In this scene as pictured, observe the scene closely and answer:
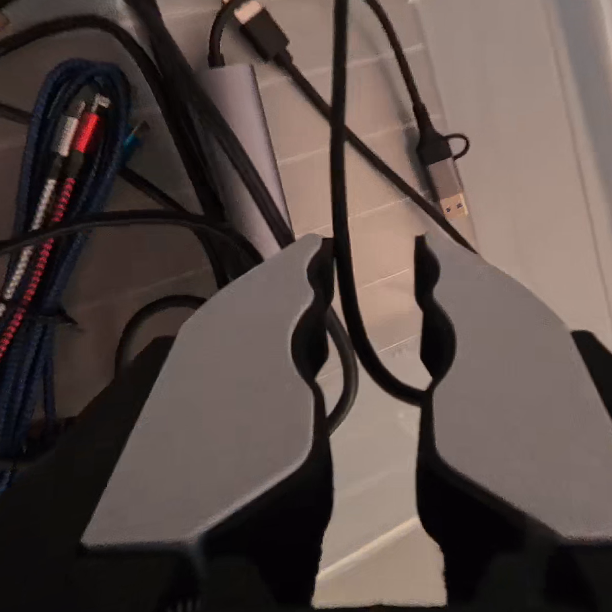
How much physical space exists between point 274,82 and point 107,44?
67 millimetres

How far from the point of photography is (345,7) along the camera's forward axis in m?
0.204

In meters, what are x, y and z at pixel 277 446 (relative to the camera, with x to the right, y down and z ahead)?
(-0.003, 0.019, 0.078)

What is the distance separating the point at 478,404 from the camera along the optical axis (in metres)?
0.079

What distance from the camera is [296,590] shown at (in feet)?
0.553

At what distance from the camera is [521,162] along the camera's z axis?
22.8 cm

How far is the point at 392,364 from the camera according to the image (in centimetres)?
27.7

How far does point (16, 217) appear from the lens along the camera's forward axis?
203 millimetres

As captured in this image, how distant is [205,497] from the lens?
0.072m

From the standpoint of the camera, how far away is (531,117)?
0.695ft

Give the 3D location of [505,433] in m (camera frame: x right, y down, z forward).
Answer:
(0.029, 0.018, 0.074)

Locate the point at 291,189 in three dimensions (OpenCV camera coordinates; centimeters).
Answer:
(-0.3, -5.5, 25.2)

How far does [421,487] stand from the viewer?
7.5cm
